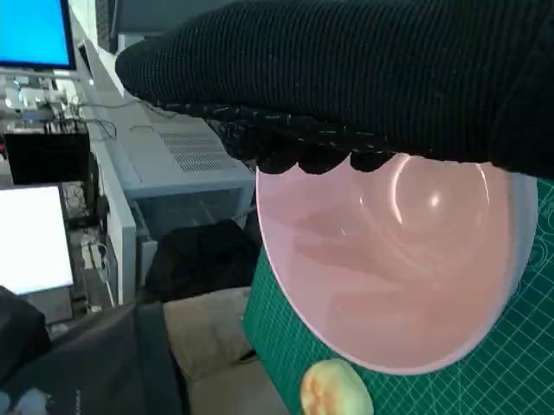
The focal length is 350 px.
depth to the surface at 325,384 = 32 centimeters
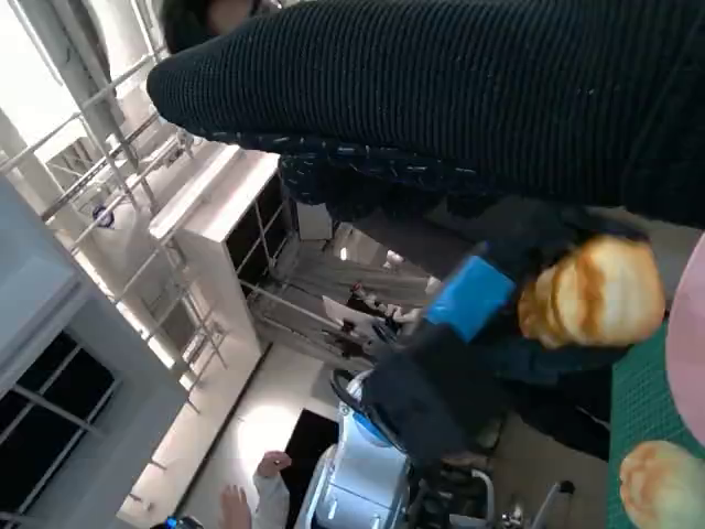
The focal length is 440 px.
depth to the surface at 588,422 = 135 centimeters
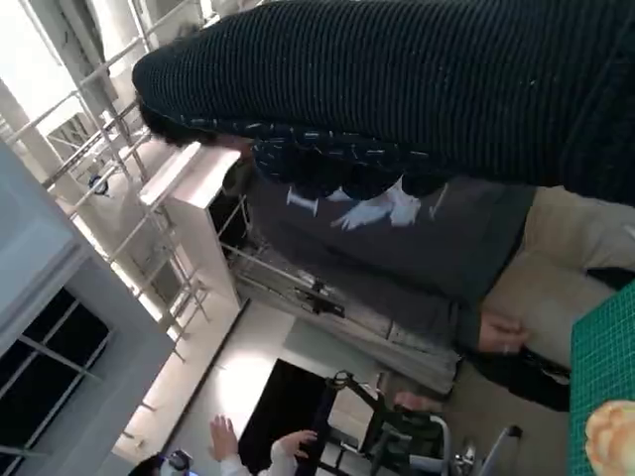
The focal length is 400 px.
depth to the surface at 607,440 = 34 centimeters
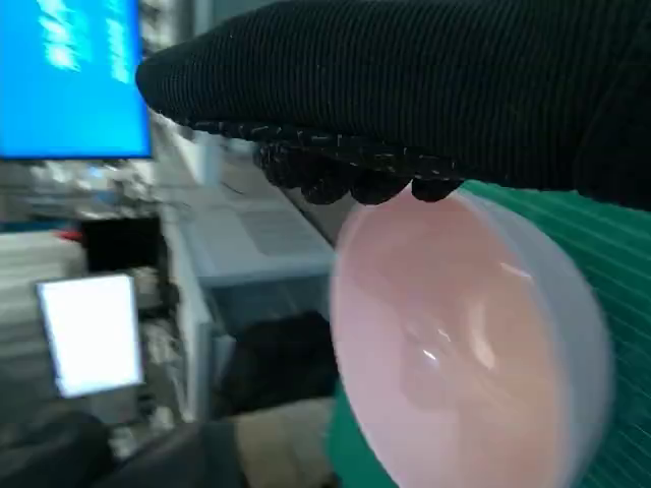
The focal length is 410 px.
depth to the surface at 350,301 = 30 centimeters
